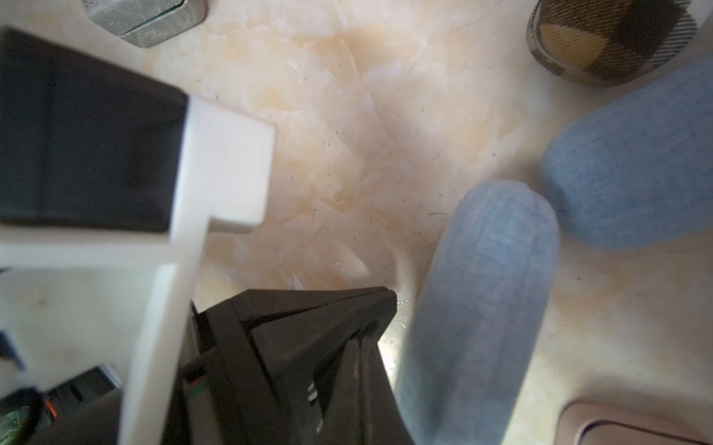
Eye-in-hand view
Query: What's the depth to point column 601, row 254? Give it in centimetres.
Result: 14 cm
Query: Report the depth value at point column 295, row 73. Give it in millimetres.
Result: 172 mm
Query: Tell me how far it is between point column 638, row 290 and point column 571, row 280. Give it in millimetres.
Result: 31 mm
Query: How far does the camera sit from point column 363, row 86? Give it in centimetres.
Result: 16 cm
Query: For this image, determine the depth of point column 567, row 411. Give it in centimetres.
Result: 14 cm
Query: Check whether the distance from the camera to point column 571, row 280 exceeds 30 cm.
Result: no
